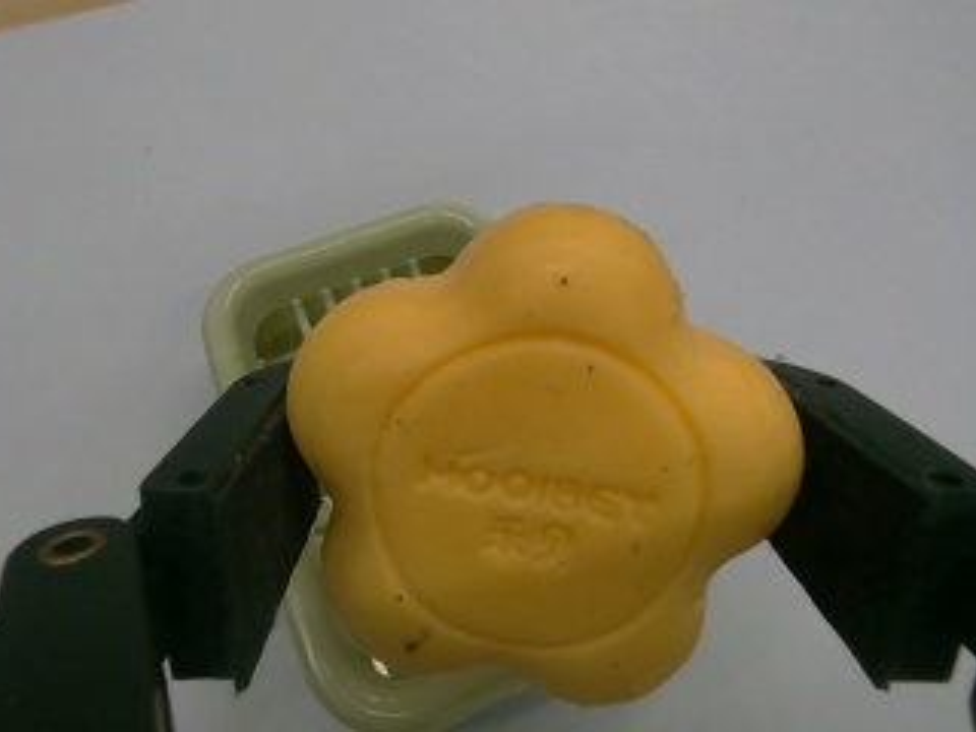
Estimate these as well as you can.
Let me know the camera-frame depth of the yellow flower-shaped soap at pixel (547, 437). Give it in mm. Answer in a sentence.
The camera is separated from the yellow flower-shaped soap at pixel (547, 437) by 70 millimetres.
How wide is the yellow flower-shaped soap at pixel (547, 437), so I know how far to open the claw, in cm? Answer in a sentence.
A grasp on the yellow flower-shaped soap at pixel (547, 437) requires a jaw opening of about 5.1 centimetres.
